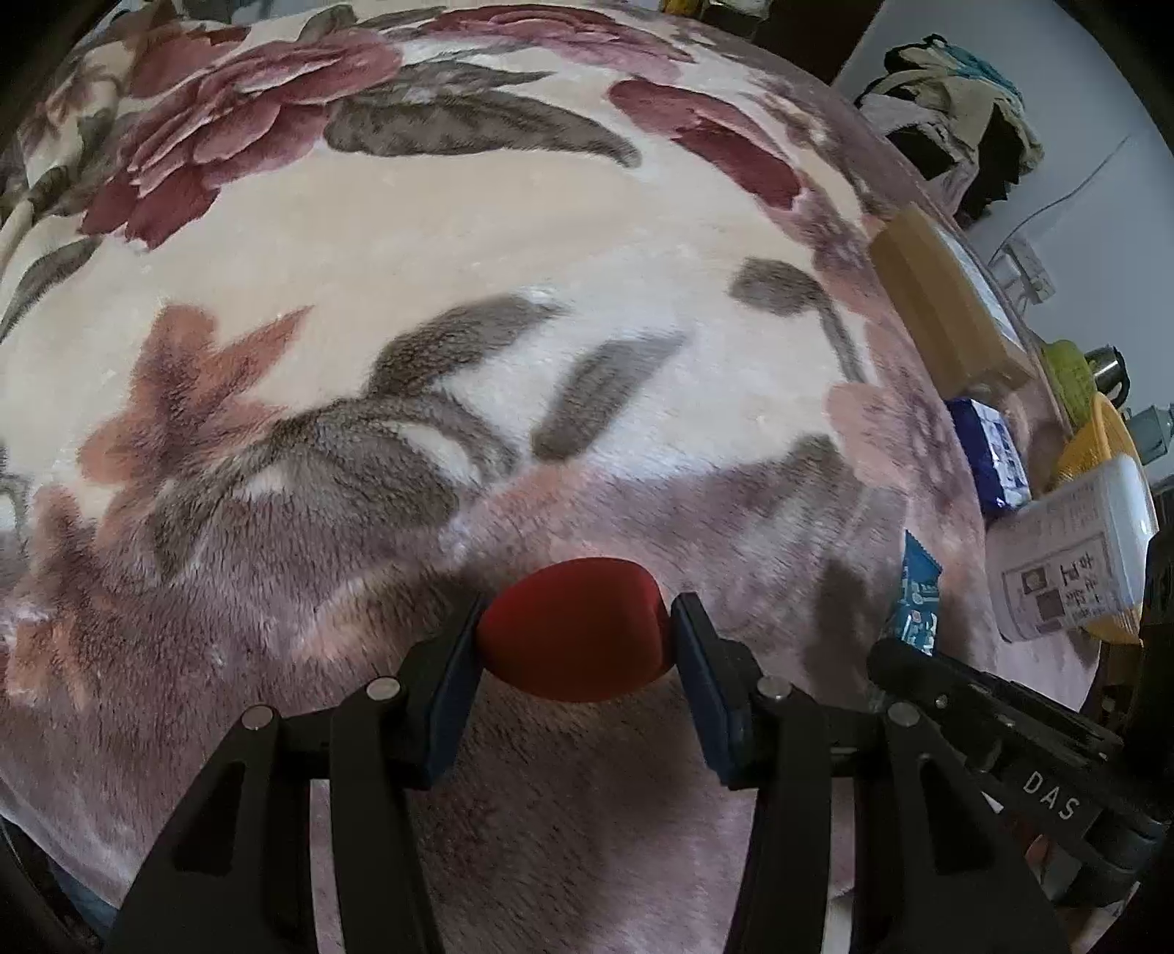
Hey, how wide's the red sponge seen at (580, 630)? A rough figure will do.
2 inches, roughly.
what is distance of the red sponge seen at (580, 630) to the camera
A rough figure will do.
It's 4 inches away.
